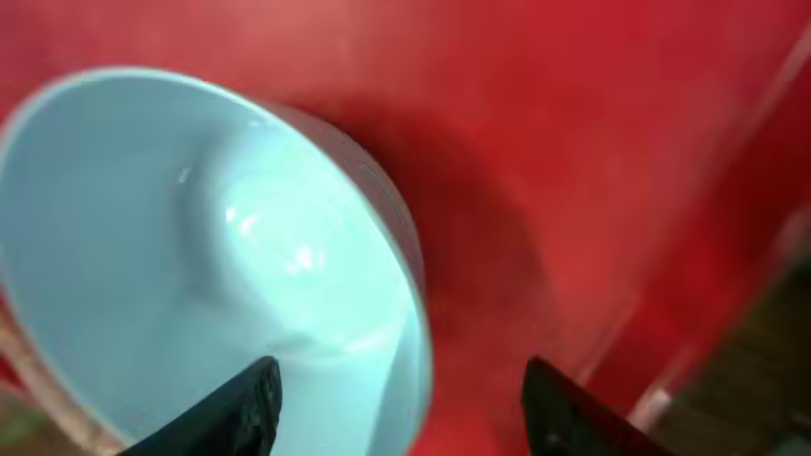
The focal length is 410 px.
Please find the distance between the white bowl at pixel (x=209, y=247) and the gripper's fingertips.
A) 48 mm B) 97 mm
B
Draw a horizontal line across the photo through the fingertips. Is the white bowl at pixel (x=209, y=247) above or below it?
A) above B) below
A
